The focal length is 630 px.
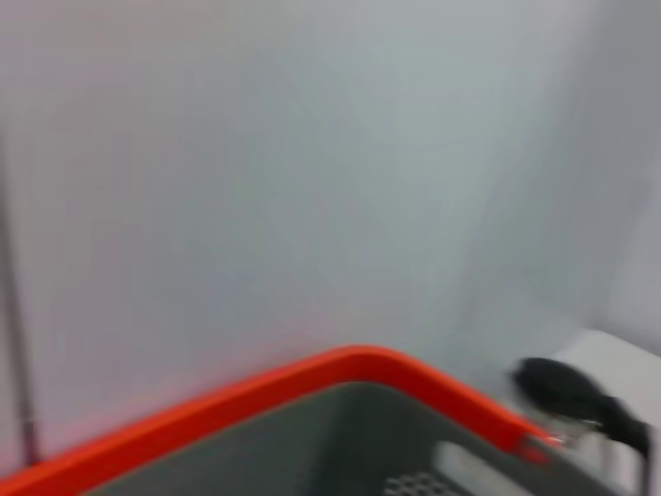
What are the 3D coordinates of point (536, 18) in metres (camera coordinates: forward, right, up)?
(0.482, 0.161, 0.178)

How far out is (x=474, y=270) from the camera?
0.57 meters

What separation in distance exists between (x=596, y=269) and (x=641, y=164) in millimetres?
144

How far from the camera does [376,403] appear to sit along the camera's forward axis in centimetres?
42.5

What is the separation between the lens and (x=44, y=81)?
23.7cm

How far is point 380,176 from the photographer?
41.0 centimetres

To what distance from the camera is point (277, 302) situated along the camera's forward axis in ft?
1.25

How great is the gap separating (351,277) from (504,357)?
1.143ft

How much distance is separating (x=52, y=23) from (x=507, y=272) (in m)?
0.50

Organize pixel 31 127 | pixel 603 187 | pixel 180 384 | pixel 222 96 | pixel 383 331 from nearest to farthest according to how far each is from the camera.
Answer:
pixel 31 127 < pixel 222 96 < pixel 180 384 < pixel 383 331 < pixel 603 187

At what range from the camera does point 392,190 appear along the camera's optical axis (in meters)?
0.43

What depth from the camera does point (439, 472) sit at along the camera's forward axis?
412mm

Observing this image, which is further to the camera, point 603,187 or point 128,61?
point 603,187

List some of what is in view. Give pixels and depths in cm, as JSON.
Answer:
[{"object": "orange handle clip", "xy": [311, 388], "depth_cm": 40.6}]

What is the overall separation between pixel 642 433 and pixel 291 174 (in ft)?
1.21

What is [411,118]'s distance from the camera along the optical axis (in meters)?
0.41

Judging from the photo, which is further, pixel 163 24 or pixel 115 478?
pixel 115 478

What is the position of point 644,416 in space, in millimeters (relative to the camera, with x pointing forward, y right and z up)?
(714, 361, -186)
